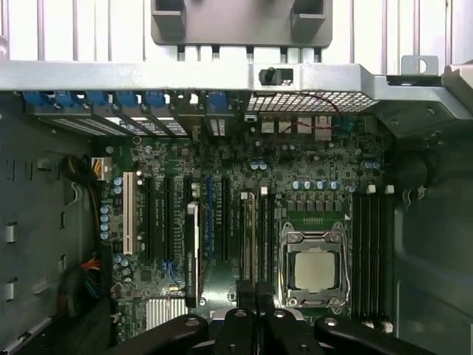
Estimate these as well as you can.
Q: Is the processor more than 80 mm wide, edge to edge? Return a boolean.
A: false
